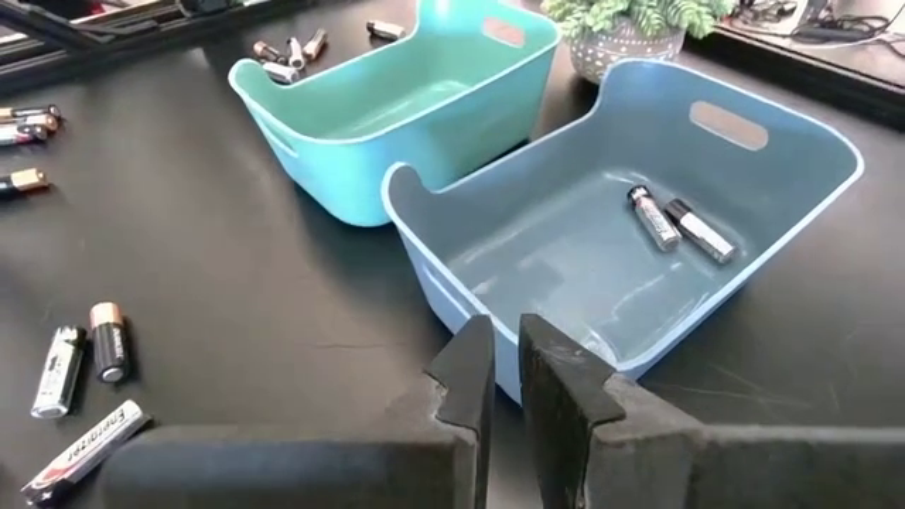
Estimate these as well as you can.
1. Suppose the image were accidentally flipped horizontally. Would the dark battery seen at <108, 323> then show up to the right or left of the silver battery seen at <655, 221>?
right
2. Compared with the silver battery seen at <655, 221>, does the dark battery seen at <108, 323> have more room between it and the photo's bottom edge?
no
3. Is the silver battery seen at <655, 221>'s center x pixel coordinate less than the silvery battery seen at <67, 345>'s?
no
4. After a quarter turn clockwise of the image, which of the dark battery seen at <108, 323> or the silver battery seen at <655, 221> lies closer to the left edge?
the dark battery
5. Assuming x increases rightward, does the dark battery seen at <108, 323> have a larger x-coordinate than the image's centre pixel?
no
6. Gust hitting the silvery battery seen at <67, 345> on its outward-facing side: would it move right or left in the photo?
right
